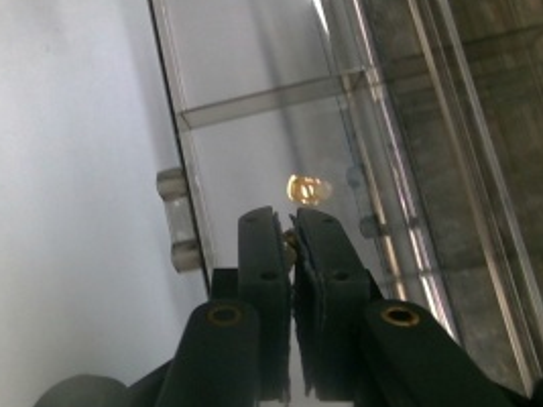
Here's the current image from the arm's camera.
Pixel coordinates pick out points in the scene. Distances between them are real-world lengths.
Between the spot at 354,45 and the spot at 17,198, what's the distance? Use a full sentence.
The actual distance between the spot at 354,45 and the spot at 17,198 is close to 20 cm.

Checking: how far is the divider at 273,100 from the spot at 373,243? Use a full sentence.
A string stretched from the divider at 273,100 to the spot at 373,243 would measure 9 cm.

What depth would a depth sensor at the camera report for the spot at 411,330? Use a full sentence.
The distance from the camera to the spot at 411,330 is 7 cm.

